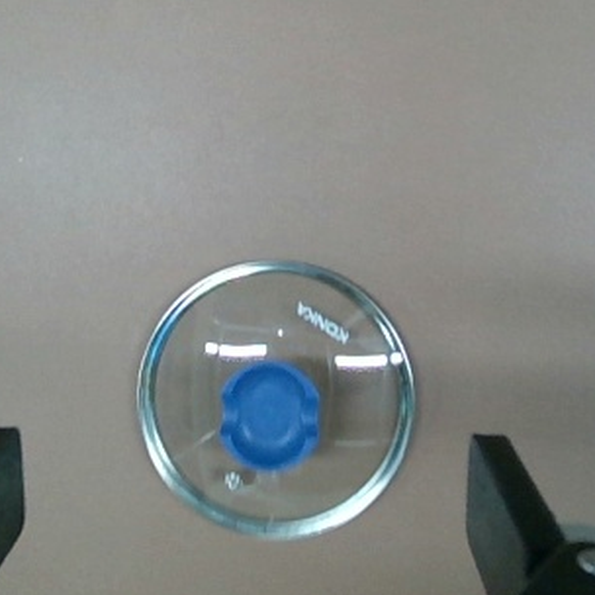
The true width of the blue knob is 0.053 m.
